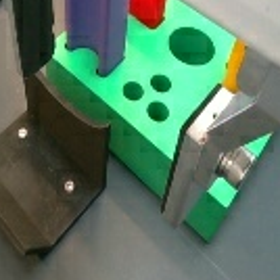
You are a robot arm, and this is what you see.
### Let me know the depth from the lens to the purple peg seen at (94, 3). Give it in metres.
0.335

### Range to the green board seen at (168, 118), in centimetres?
33.4

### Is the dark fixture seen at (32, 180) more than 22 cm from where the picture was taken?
yes

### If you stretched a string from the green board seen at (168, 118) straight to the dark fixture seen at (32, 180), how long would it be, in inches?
5.7

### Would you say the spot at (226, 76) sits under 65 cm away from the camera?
yes

